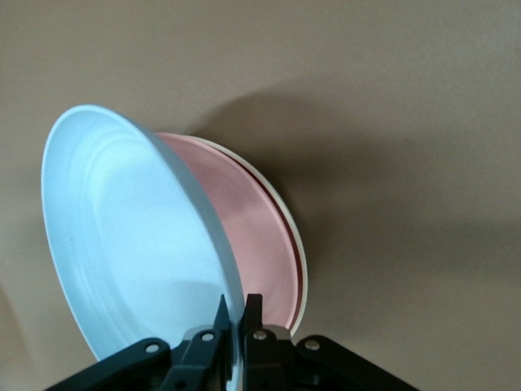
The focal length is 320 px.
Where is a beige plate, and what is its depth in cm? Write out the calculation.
Pixel: (298, 261)
Edges: (205, 140), (301, 316)
Size in the image = √((301 - 205)² + (316 - 140)²) = 200 px
True size ≈ 13.9 cm
Depth = focal length · true size / size in the image = 320 · 13.9 / 200 = 22.2 cm
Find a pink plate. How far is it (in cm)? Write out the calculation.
Pixel: (264, 236)
Edges: (205, 140), (301, 317)
Size in the image = √((301 - 205)² + (317 - 140)²) = 201 px
True size ≈ 13.9 cm
Depth = focal length · true size / size in the image = 320 · 13.9 / 201 = 22.1 cm
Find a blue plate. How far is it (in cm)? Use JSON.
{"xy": [130, 243], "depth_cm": 22.0}
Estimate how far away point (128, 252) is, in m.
0.224
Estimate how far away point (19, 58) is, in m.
0.327
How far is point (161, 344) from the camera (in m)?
0.112
